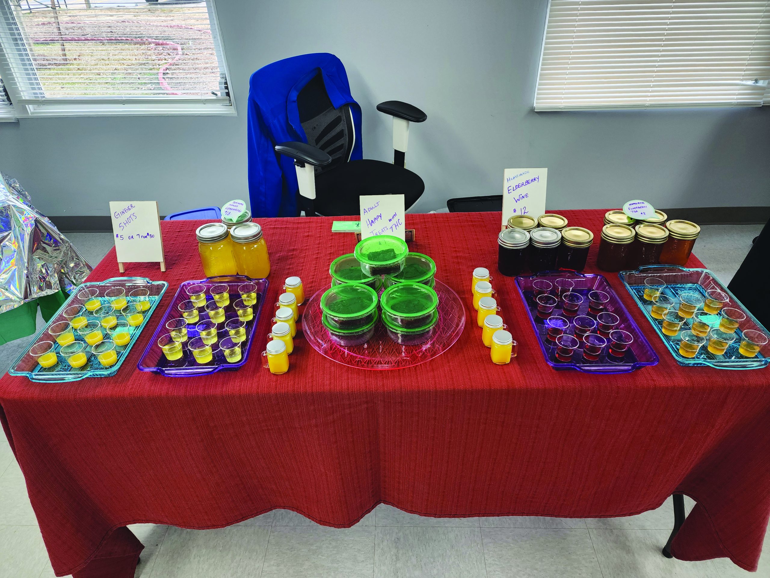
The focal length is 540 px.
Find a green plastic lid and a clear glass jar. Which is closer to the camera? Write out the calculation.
Green plastic lid: pixel (409, 300), depth ≈ 121.4 cm
Clear glass jar: pixel (250, 250), depth ≈ 138.1 cm
Comparison: 121.4 < 138.1
Closer to the camera: green plastic lid
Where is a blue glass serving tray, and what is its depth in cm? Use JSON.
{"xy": [92, 363], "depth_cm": 117.7}
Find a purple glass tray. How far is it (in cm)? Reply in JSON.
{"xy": [613, 305], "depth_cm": 128.3}
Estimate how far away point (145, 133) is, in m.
2.805
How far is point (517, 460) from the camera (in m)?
1.239
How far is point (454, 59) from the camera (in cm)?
254.4
